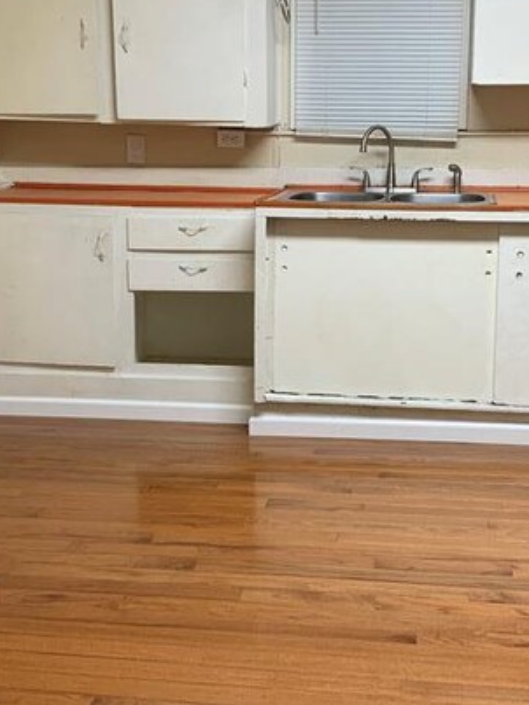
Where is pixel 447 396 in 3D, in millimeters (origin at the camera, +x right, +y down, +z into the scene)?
(658, 157, 3945)

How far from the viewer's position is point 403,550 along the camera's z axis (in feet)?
10.0

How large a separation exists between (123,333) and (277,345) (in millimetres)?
647

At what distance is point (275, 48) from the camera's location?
14.3 feet

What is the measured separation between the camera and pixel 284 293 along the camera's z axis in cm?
395

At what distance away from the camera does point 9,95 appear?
4.30 m

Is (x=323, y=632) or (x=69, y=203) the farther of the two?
(x=69, y=203)

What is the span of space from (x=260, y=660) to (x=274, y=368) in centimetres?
169

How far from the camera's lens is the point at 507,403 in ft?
12.8

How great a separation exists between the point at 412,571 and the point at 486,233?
4.49 feet

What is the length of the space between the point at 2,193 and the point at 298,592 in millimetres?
2268

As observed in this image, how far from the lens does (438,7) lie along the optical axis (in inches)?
169

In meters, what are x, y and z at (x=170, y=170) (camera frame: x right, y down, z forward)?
(-0.38, -0.75, 4.53)

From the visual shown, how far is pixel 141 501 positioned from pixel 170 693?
3.86 ft

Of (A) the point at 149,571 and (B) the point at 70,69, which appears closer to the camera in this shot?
(A) the point at 149,571

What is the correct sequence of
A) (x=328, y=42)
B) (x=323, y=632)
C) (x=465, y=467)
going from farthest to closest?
(x=328, y=42) → (x=465, y=467) → (x=323, y=632)

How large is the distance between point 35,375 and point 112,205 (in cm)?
75

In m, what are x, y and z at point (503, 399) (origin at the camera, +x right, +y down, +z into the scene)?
(0.85, 0.17, 3.91)

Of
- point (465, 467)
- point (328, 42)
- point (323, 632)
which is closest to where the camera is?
point (323, 632)

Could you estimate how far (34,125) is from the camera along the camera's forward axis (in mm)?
4577

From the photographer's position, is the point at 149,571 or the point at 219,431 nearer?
the point at 149,571

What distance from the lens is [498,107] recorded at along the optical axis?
4.31 metres

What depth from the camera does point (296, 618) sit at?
2.65m
